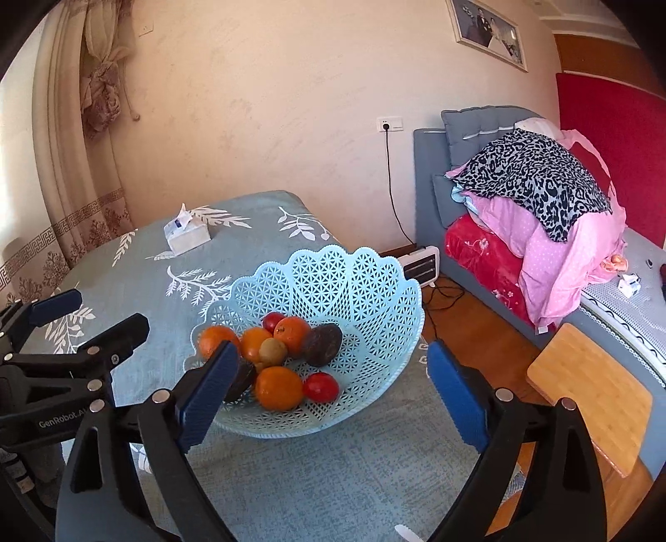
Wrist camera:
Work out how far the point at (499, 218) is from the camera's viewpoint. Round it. 41 inches
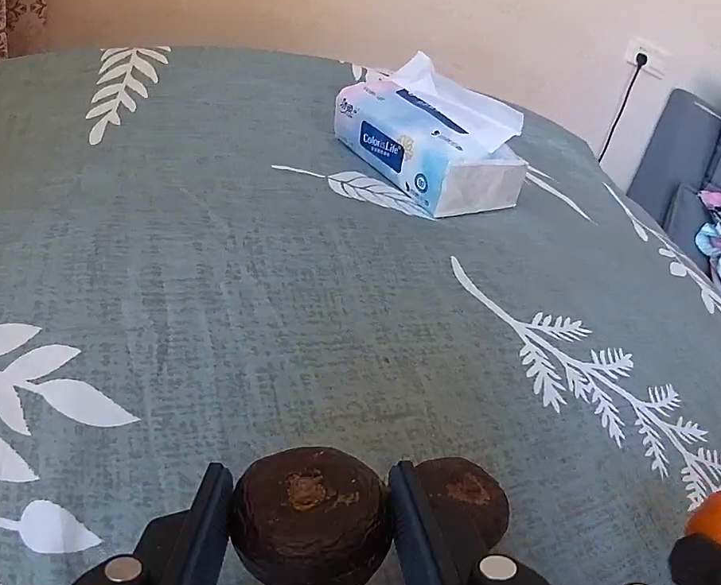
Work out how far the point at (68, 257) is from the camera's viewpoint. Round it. 8 inches
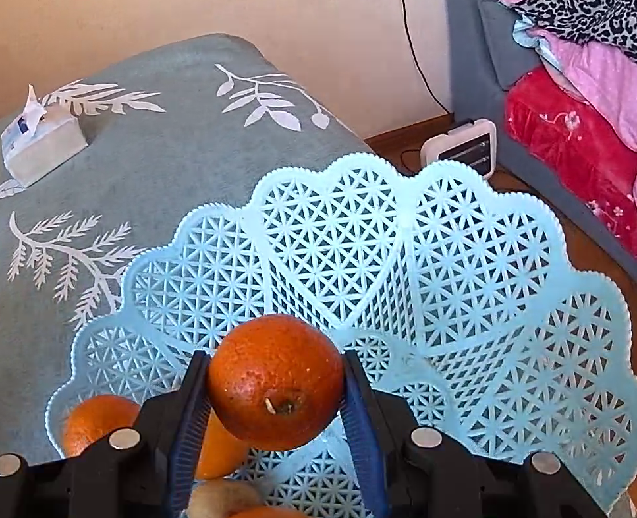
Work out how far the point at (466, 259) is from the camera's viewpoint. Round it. 6 inches
